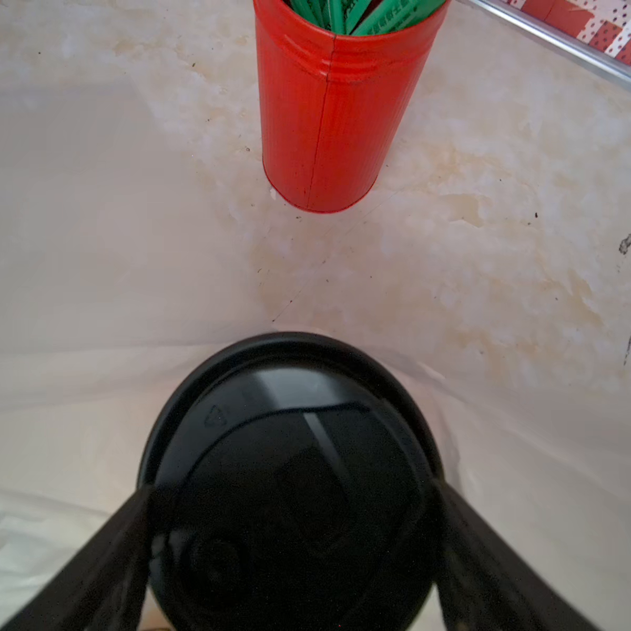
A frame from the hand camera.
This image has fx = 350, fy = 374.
Operator: Gripper-frame vertical error to the black lid at 290,461? Measure in mm. No need to be exact. Just the number. Positive means down.
Robot: -9
Operator: How far must the end effector move forward until its tips are level with the black lid at 290,461? Measure in mm. No need to be exact. Just the number.
Robot: 8
